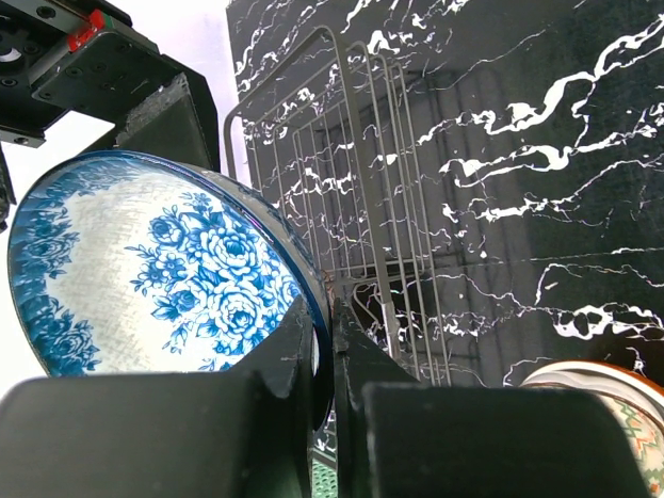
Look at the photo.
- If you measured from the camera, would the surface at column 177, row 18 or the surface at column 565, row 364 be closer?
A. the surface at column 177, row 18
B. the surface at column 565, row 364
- B
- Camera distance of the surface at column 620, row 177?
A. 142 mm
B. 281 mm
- B
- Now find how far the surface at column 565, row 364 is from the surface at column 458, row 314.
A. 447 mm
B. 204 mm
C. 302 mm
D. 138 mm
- D
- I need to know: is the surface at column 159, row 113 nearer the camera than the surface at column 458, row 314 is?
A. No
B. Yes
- B
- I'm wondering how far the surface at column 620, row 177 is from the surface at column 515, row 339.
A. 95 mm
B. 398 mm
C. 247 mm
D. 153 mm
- D
